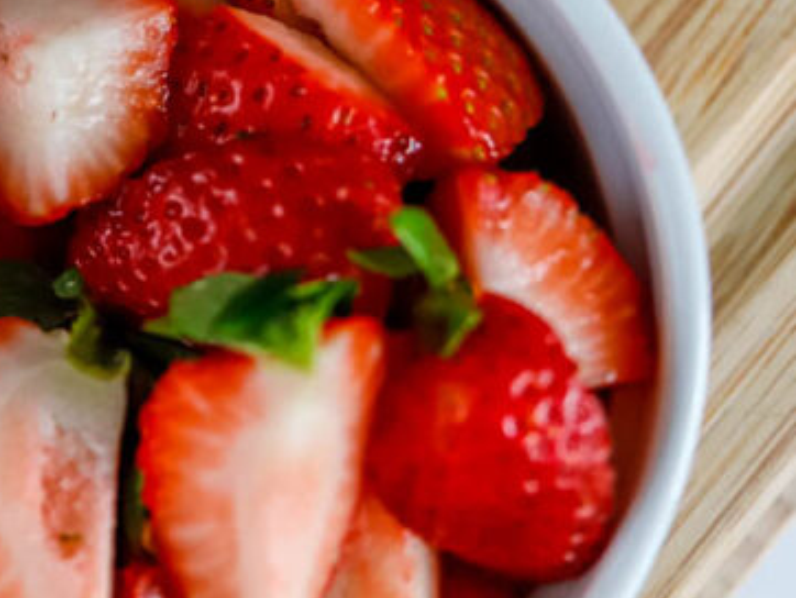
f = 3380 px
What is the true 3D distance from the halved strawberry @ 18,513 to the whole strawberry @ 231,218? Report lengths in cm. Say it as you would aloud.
three centimetres

